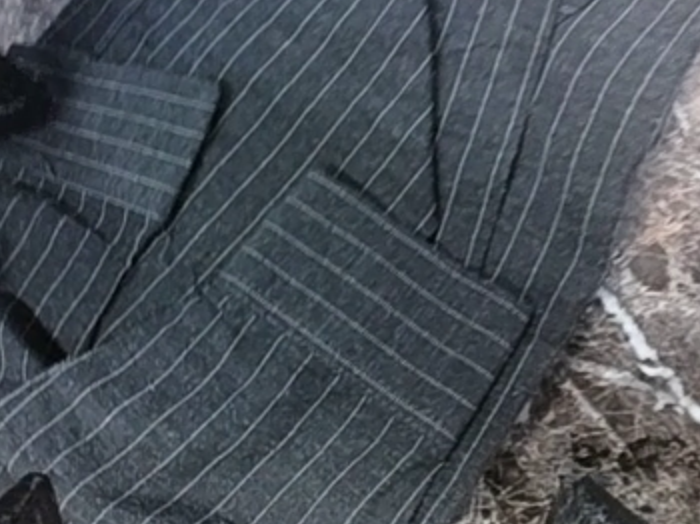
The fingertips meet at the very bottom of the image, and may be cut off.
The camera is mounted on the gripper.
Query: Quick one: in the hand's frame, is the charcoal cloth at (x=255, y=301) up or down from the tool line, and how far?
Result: Move 4.7 centimetres down.
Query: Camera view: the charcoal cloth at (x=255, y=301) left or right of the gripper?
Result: My answer: left.
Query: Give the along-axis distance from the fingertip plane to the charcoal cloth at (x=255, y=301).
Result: Around 11.8 centimetres forward.
